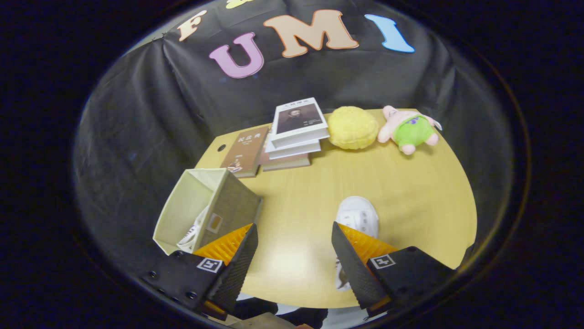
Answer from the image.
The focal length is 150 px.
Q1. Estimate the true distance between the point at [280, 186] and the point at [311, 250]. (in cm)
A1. 23.6 centimeters

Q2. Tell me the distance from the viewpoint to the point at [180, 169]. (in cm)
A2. 75.8 centimeters

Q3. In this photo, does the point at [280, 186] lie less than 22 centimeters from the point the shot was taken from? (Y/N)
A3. N

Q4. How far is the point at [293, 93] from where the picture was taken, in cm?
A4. 69.2 centimeters

